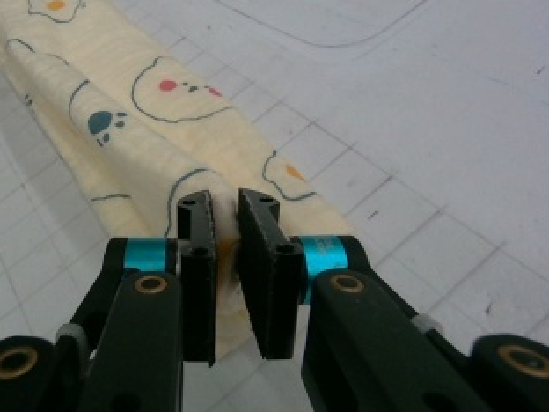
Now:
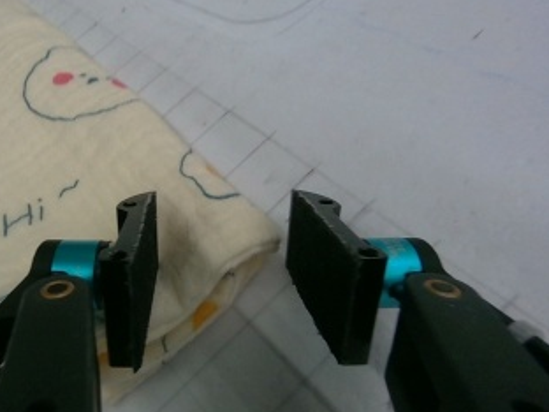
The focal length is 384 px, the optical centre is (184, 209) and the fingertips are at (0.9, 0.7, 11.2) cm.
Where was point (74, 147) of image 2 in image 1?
[175, 145]
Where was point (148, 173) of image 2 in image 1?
[235, 174]
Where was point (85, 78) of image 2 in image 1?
[187, 86]
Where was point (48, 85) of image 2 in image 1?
[155, 90]
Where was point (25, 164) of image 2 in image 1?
[134, 156]
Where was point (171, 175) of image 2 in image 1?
[254, 178]
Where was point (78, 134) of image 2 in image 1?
[178, 135]
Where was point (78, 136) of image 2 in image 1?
[178, 137]
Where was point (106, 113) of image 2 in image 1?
[204, 119]
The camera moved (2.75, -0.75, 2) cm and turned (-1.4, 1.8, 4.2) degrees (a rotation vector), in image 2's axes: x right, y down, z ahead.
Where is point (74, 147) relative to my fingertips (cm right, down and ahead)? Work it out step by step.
Same point in image 1: (175, 145)
Lens distortion: small
Without the rotation = (175, 145) rotated by (1.4, -1.8, -4.2) degrees = (158, 137)
Disparity in x = 158 - 74 = 84 px
Pixels from centre = 158 - 184 = -26 px
Depth = (focal length * move right - pixels from centre * move ahead) / disparity = (384 * 2.75 - (-26) * 2) / 84 = (1056 - (-52)) / 84 = 1108 / 84 = 13.2 cm
Right of the camera = (x - centre x) * depth / focal length = (74 - 184) * 13.2 / 384 = -3.8 cm
Down from the camera = (y - centre y) * depth / focal length = (147 - 209) * 13.2 / 384 = -2.1 cm
Offset = (right, down, depth) - fingertips = (-3.8, -2.1, 13.2) - (0.9, 0.7, 11.2) = (-4.7, -2.8, 2.0) cm
Between the fingers? no
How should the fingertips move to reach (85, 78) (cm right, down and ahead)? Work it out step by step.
Same point in image 1: (187, 86)
Lens distortion: small
Without the rotation = (187, 86) rotated by (1.4, -1.8, -4.2) degrees = (165, 76)
Disparity in x = 165 - 85 = 80 px
Pixels from centre = 165 - 184 = -19 px
Depth = (focal length * move right - pixels from centre * move ahead) / disparity = (384 * 2.75 - (-19) * 2) / 80 = (1056 - (-38)) / 80 = 1094 / 80 = 13.7 cm
Right of the camera = (x - centre x) * depth / focal length = (85 - 184) * 13.7 / 384 = -3.5 cm
Down from the camera = (y - centre y) * depth / focal length = (78 - 209) * 13.7 / 384 = -4.7 cm
Offset = (right, down, depth) - fingertips = (-3.5, -4.7, 13.7) - (0.9, 0.7, 11.2) = (-4.4, -5.4, 2.5) cm
Between the fingers? no
